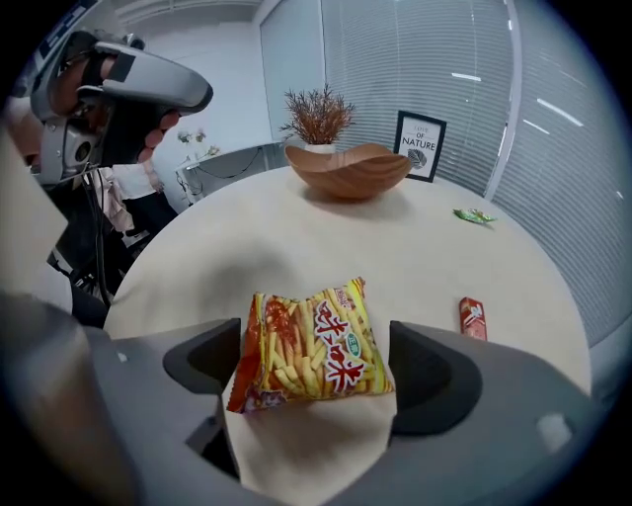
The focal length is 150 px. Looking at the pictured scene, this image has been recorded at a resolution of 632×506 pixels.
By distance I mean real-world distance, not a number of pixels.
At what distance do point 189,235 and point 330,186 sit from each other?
0.871 feet

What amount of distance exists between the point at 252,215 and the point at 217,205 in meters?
0.137

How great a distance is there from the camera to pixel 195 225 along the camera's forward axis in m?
0.251

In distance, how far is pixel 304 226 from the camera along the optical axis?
218 millimetres

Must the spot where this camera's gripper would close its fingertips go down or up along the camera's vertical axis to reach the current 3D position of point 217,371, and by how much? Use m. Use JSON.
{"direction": "down", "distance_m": 0.021}

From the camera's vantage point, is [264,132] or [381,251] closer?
[381,251]

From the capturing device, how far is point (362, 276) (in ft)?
0.483

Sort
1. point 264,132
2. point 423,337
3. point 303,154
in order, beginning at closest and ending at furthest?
point 423,337
point 303,154
point 264,132

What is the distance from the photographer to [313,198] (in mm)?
292

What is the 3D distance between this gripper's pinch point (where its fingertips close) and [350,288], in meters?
0.043

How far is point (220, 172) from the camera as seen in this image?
4.965ft

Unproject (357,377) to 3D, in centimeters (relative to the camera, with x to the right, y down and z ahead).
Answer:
(2.5, 7.1, 6.8)

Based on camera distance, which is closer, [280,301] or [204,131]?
[280,301]

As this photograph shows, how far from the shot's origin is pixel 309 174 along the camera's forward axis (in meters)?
0.210

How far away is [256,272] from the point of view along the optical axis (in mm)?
160

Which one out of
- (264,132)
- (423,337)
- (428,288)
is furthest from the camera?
(264,132)

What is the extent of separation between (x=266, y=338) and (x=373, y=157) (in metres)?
0.217

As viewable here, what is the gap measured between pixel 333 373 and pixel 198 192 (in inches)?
82.11

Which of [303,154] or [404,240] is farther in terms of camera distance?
[303,154]

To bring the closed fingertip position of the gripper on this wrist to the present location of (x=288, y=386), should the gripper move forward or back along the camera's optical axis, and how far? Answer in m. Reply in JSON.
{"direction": "back", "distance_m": 0.030}

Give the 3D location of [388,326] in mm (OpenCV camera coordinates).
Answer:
(62, 62, 108)

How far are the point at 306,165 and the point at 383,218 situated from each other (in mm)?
212

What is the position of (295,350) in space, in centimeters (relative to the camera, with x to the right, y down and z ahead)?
(-1.1, 6.0, 8.0)

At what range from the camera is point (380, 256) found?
16.6 cm

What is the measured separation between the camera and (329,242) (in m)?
0.189

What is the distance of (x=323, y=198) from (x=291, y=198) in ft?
0.214

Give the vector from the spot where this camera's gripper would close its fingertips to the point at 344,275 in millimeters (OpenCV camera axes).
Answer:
(38, -28, 43)
